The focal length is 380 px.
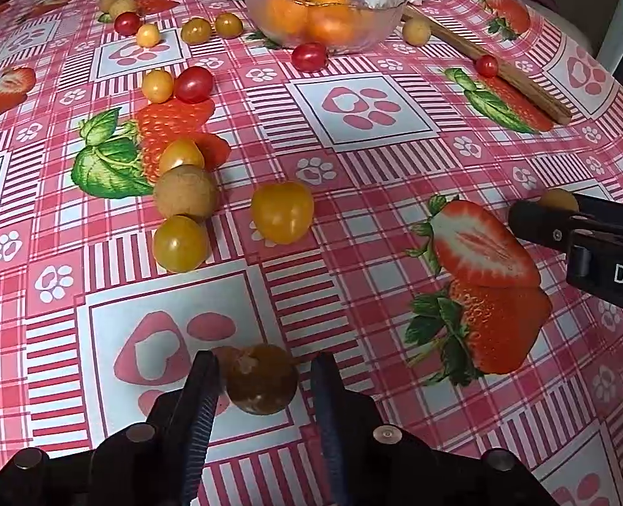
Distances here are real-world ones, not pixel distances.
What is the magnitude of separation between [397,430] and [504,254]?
0.120 m

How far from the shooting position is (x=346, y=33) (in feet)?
0.724

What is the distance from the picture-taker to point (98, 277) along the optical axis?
136mm

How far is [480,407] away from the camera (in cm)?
12.6

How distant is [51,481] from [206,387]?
5.1 centimetres

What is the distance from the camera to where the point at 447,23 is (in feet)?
1.072

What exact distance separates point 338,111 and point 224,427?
6.96 inches

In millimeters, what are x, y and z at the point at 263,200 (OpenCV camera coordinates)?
(-18, -20, 140)

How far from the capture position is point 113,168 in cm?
16.9

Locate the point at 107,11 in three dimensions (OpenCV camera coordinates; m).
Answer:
(-0.195, -0.247, 0.281)

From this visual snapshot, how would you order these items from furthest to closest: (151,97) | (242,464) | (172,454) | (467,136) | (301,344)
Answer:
1. (467,136)
2. (151,97)
3. (301,344)
4. (242,464)
5. (172,454)

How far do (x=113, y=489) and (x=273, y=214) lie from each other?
10.6 centimetres

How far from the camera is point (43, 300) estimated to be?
12.7 centimetres

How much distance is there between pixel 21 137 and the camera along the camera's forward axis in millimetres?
180

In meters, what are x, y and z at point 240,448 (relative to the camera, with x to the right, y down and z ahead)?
(-0.022, 0.064, 0.110)

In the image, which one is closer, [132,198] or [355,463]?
[355,463]

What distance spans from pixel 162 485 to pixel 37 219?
5.87 inches

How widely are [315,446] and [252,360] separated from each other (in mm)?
37

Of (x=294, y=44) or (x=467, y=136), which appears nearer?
(x=467, y=136)

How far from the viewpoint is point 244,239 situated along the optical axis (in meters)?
0.154

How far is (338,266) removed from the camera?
152 millimetres

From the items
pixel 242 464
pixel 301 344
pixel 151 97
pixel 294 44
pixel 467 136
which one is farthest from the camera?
pixel 294 44

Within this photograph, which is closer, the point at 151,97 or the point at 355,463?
the point at 355,463
